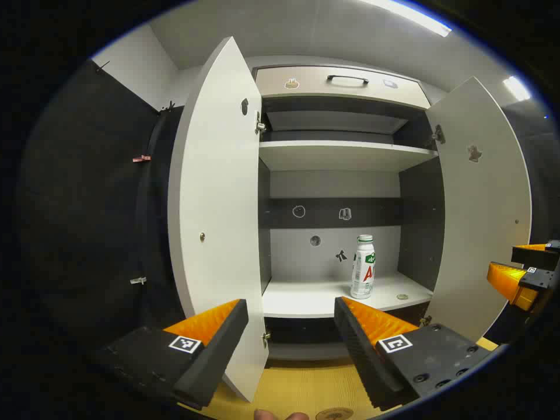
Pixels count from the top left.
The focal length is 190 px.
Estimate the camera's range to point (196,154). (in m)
0.17 metres.

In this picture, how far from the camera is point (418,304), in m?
0.39 metres.

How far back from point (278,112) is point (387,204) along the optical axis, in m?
0.13 metres.

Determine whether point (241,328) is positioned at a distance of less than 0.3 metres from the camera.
Yes.

